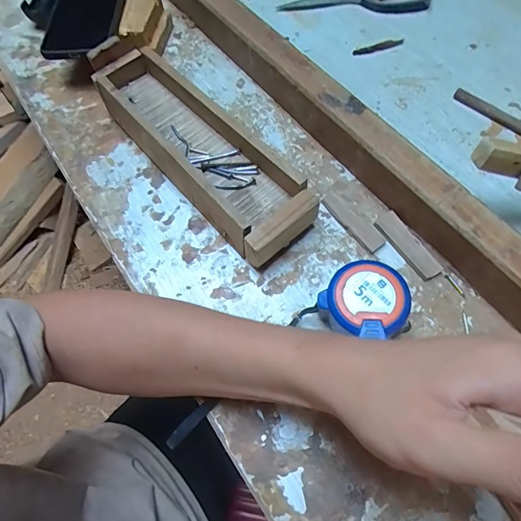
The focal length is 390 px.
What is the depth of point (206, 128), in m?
0.351
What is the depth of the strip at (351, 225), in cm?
35.9
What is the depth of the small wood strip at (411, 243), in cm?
34.5
